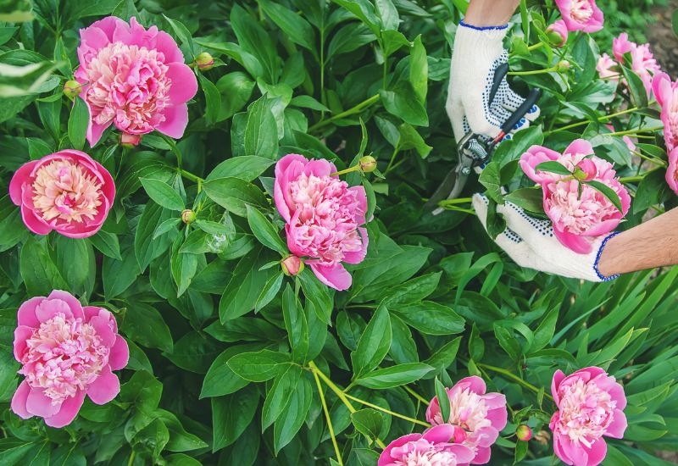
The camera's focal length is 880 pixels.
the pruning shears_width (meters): 0.04
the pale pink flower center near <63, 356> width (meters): 0.09
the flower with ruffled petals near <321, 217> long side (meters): 0.14
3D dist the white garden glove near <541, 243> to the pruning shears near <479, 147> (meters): 0.15
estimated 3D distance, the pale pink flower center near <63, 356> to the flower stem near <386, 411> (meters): 0.34
